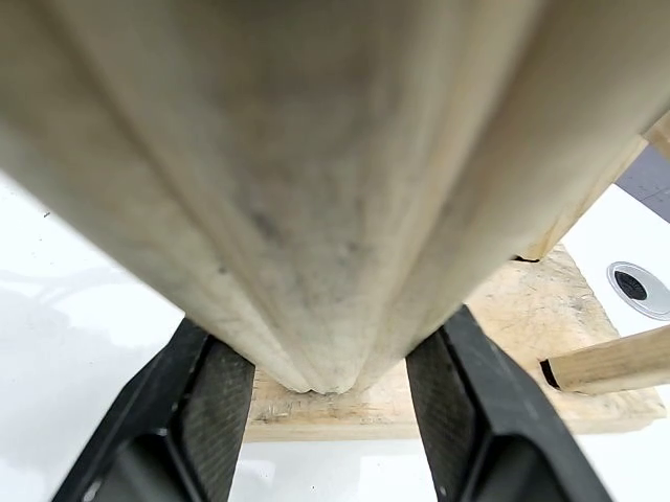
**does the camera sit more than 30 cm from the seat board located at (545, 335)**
No.

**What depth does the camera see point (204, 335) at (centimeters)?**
6.6 cm.

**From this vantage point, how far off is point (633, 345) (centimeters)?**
13.0 cm.

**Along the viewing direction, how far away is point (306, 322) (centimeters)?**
6.2 cm.

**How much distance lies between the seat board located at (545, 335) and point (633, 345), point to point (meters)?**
0.046 m.

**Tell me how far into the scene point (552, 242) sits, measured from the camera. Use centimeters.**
20.1 cm.

